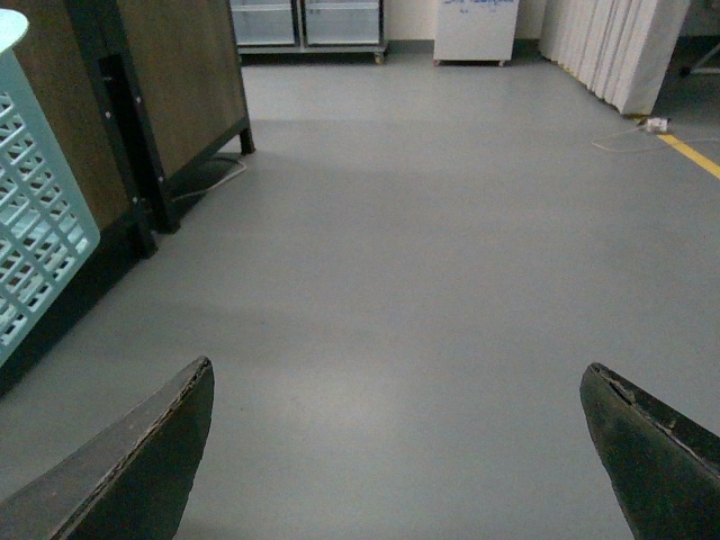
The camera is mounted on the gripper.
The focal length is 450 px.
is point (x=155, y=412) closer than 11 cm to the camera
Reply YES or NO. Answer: YES
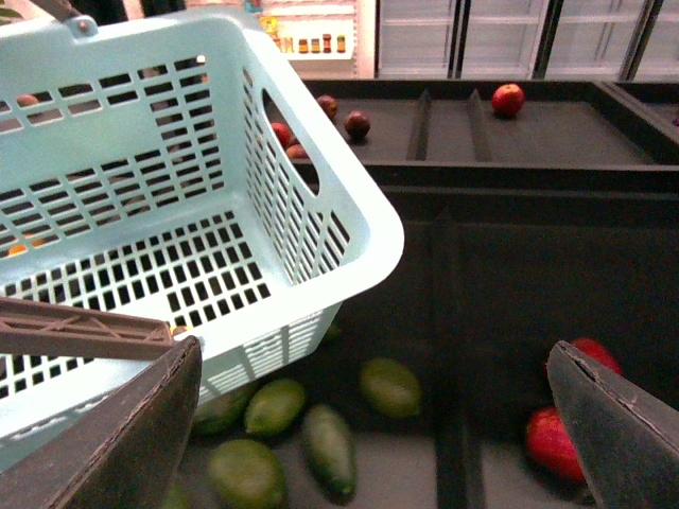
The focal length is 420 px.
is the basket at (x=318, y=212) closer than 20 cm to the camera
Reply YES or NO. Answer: NO
